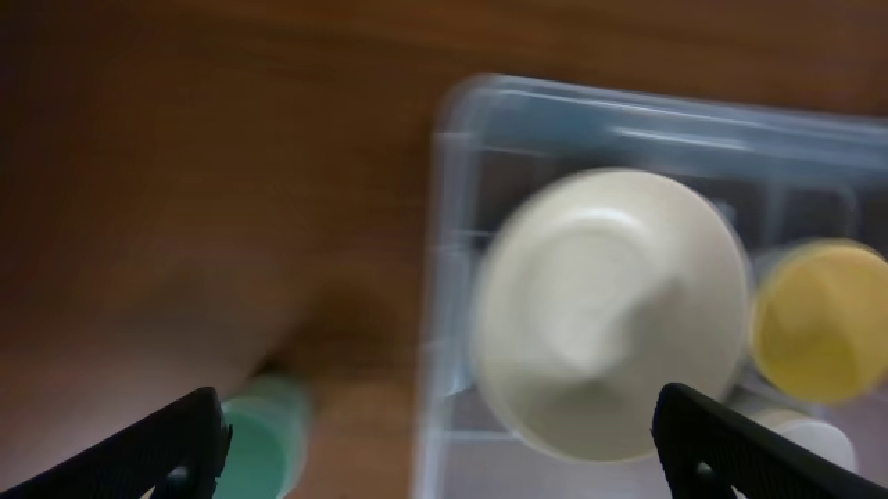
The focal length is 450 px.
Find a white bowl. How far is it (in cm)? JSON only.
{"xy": [612, 305], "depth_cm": 35.4}
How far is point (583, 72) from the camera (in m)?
0.359
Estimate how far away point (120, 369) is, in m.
0.347
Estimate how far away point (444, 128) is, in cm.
35.3
